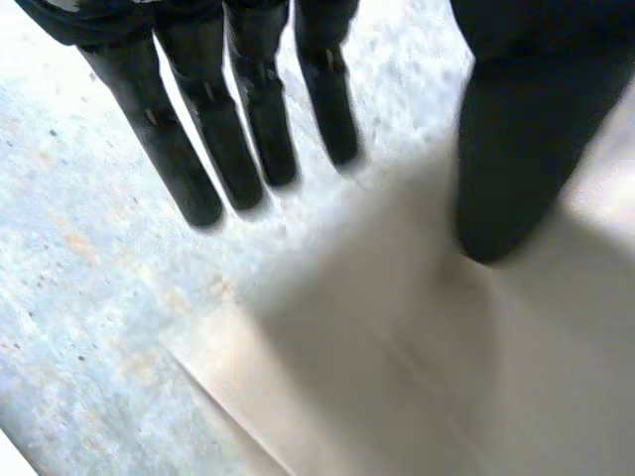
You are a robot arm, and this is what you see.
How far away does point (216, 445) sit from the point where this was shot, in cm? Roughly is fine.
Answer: 50 cm
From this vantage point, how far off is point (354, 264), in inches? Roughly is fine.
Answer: 21 in
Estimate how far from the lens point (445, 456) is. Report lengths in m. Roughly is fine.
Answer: 0.50 m
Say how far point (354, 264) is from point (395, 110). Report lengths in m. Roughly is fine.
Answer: 0.23 m
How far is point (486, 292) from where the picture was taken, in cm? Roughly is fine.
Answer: 53 cm
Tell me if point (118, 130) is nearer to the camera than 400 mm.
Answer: no
